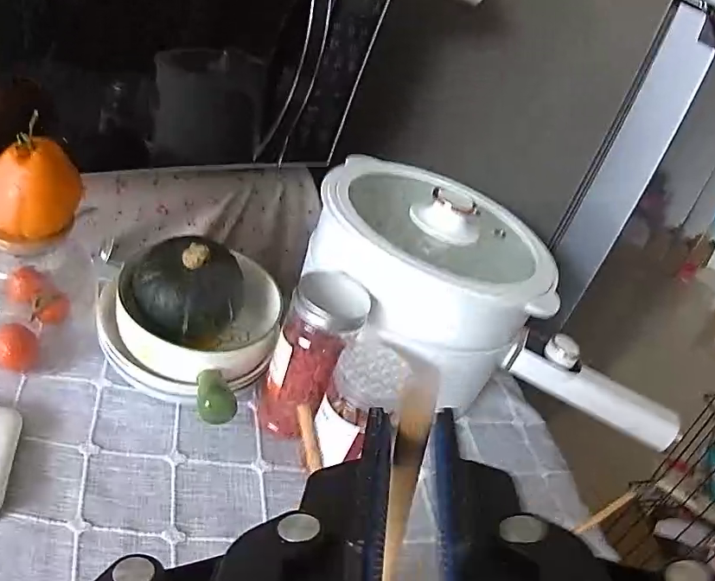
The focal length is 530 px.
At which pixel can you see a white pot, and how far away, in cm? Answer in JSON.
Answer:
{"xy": [435, 267], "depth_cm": 41.1}

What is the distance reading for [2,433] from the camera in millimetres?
330

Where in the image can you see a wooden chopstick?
[396, 526]

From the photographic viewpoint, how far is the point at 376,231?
437 mm

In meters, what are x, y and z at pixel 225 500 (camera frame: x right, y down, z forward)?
(-0.106, 0.162, 0.385)

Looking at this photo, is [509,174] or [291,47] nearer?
[291,47]

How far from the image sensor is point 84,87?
41.2 cm

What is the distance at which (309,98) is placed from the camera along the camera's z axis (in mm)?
580

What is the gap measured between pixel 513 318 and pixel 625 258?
0.348 meters

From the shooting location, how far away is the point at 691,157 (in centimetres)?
62.4

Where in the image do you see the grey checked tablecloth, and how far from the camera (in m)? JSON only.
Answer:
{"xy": [98, 509], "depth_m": 0.336}

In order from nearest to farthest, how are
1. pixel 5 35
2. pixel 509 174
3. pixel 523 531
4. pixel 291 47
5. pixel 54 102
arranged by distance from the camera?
pixel 523 531
pixel 5 35
pixel 54 102
pixel 291 47
pixel 509 174

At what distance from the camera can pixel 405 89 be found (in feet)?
2.553

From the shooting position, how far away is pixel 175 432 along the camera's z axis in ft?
1.376

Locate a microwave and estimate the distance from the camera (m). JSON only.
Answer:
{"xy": [141, 51], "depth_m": 0.425}

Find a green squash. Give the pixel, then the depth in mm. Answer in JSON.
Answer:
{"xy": [193, 293], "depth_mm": 423}

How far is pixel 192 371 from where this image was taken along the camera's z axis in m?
0.409

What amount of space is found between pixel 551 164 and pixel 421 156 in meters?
0.214

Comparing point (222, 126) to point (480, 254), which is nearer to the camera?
point (480, 254)

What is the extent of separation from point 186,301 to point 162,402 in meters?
0.095

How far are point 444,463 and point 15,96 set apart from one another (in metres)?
0.460

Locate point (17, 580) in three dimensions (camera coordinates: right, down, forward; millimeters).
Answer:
(-235, 190, 264)
